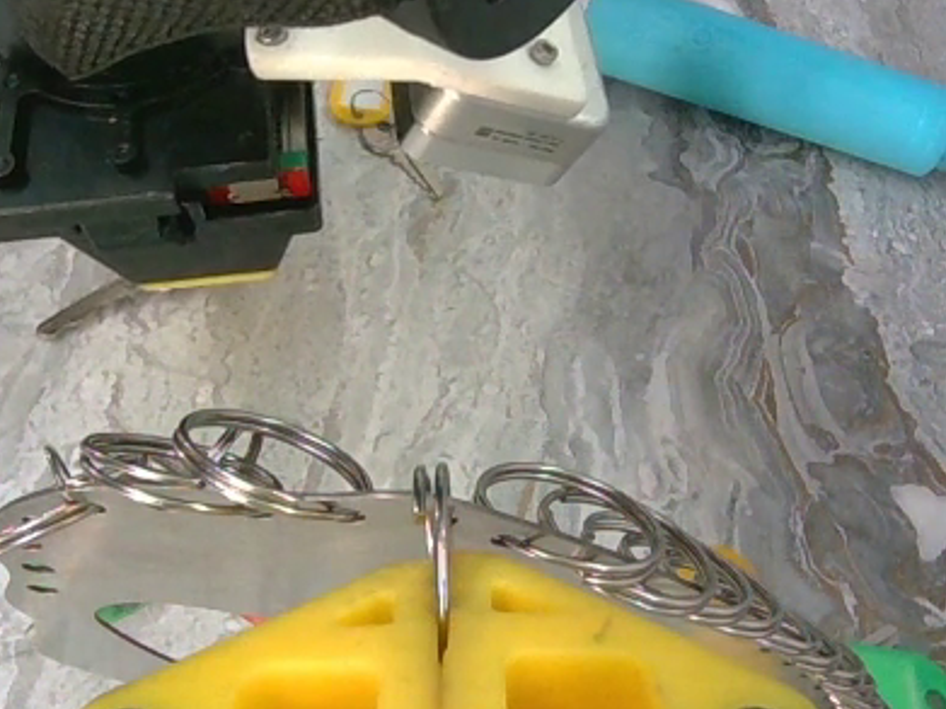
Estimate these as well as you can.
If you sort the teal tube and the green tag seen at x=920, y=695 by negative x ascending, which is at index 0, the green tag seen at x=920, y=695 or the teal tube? the green tag
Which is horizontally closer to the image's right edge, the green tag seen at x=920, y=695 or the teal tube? the green tag
